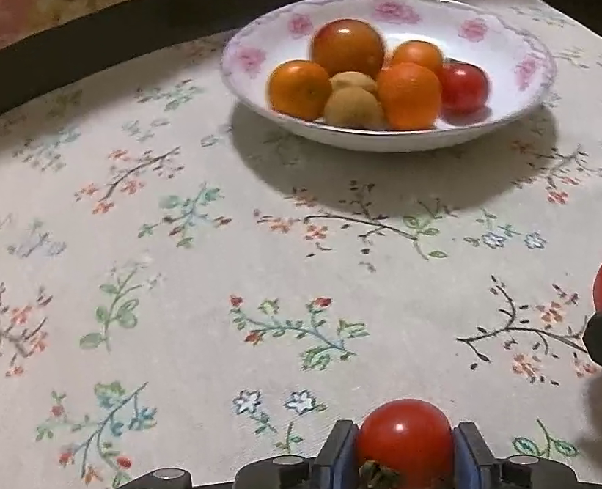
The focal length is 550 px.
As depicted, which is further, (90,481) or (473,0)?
(473,0)

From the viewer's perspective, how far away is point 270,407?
177 millimetres

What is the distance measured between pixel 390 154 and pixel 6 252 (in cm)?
19.7

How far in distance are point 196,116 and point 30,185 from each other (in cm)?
10.2

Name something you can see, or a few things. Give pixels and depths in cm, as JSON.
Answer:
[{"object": "small round red tomato", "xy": [404, 446], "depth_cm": 13.5}, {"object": "pale floral tablecloth", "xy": [118, 291], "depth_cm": 22.0}]

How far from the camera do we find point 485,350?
185 millimetres

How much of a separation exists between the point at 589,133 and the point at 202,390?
244mm

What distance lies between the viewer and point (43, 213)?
26.2 centimetres

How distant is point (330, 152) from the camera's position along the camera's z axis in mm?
276

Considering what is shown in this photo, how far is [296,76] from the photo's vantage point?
0.252 m

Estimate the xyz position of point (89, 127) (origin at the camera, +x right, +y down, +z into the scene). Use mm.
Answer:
(-132, -73, 317)

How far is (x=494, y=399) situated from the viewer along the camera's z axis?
171 mm

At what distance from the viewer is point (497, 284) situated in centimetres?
20.6

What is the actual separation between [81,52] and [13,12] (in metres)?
0.059

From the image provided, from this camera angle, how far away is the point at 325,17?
1.138ft

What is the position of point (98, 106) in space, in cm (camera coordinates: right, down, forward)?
(-13.3, -9.0, 33.3)

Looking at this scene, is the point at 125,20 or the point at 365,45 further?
the point at 125,20

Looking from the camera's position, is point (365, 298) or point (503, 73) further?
point (503, 73)
